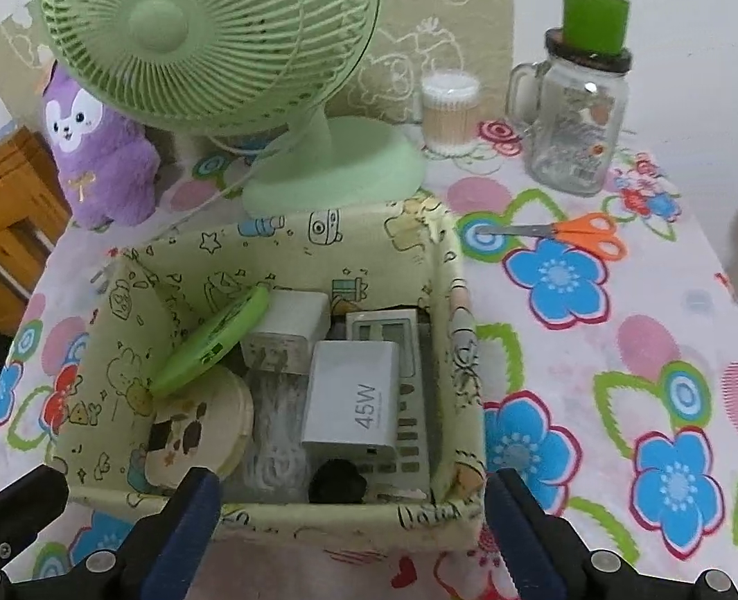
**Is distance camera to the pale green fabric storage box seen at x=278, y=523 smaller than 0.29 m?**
Yes

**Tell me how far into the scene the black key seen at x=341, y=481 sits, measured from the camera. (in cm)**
About 19.4 cm from the camera.

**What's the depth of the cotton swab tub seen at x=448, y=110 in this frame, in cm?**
It's 35.8 cm away.

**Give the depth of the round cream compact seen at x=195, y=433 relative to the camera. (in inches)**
The camera is 8.1 in from the round cream compact seen at x=195, y=433.

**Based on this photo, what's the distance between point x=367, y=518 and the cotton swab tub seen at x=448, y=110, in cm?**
That's roughly 34.4 cm.

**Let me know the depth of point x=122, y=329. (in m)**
Roughly 0.215 m.

